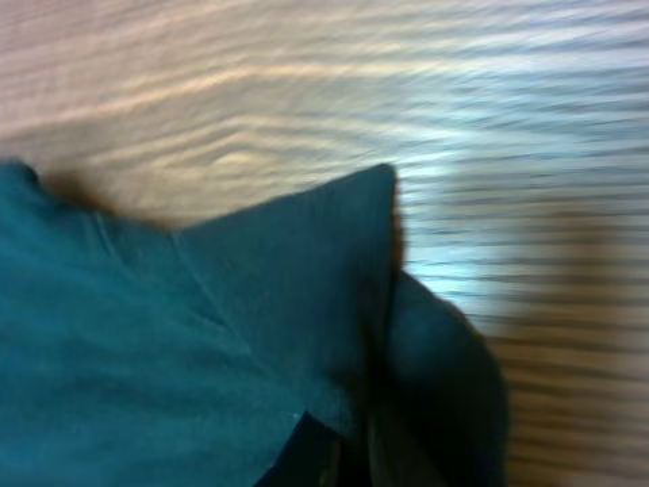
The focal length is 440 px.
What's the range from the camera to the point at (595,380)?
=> 8.8 centimeters
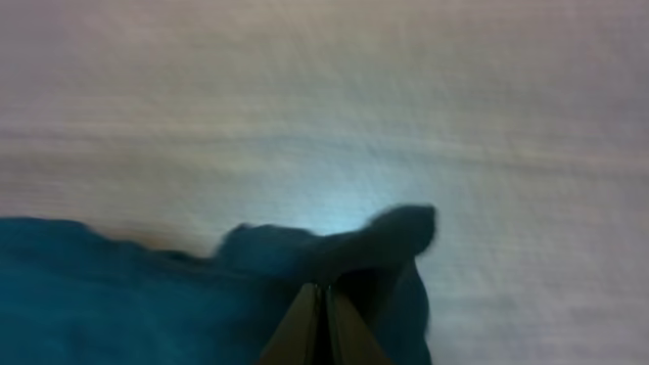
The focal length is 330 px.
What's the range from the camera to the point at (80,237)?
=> 21.8 centimeters
